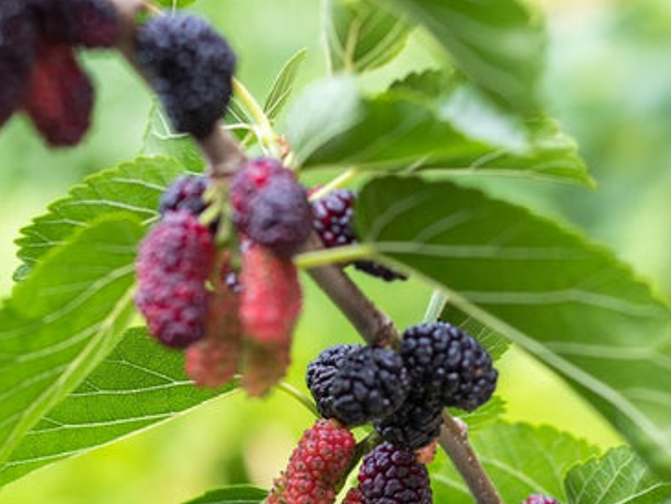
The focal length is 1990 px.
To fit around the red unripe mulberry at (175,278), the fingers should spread 0.4 inches.
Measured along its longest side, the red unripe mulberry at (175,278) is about 0.9 inches.
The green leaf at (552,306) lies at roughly 13.1 inches from the camera.
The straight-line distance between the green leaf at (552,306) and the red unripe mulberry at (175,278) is 2.5 inches.
